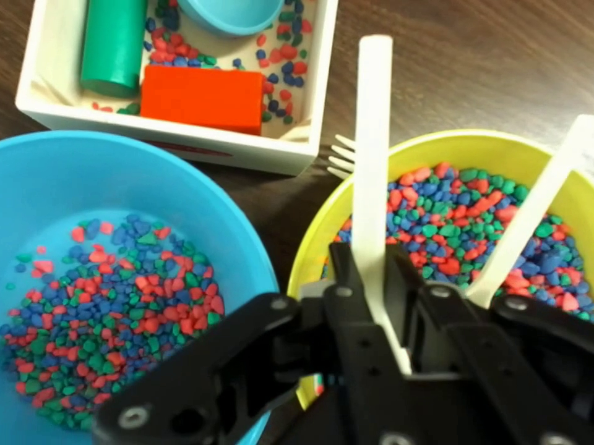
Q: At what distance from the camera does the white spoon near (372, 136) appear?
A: about 154mm
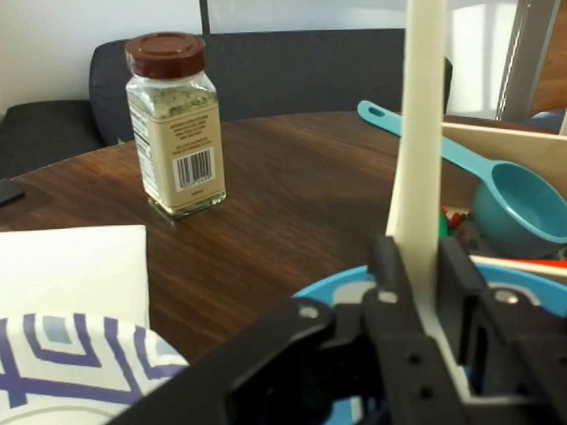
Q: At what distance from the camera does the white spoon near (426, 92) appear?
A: about 151mm
